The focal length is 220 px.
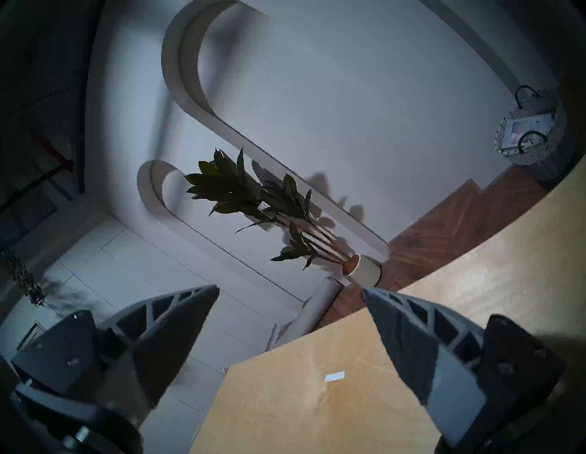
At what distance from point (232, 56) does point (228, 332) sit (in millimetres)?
2552

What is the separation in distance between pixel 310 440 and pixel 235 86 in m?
1.812

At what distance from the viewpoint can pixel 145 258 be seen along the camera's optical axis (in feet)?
7.804

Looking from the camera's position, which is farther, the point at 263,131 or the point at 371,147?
the point at 263,131

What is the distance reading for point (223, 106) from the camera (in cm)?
158.8

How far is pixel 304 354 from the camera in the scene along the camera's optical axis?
42.9 cm

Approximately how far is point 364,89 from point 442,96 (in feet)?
1.478

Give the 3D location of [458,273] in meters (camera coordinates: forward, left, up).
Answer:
(0.234, -0.195, -0.054)

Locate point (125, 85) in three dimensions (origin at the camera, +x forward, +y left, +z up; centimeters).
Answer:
(147.9, 129.2, 111.1)

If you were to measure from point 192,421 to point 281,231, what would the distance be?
6.124ft

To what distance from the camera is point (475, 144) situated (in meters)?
1.088

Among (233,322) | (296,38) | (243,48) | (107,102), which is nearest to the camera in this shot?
(296,38)

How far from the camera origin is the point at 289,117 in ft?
4.920

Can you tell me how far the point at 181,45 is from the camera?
1.378 m

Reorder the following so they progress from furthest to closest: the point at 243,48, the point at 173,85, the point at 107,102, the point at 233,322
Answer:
the point at 233,322 → the point at 107,102 → the point at 173,85 → the point at 243,48

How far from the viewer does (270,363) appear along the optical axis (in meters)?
0.535

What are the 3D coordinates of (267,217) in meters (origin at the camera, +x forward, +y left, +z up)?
(1.594, 0.158, 0.067)

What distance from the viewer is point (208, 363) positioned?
6.825 feet

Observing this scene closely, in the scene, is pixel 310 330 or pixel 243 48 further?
pixel 310 330

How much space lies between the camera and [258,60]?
52.51 inches

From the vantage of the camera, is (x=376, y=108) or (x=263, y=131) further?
(x=263, y=131)

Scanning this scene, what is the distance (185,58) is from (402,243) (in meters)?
2.120

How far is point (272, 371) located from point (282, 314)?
2.202 m
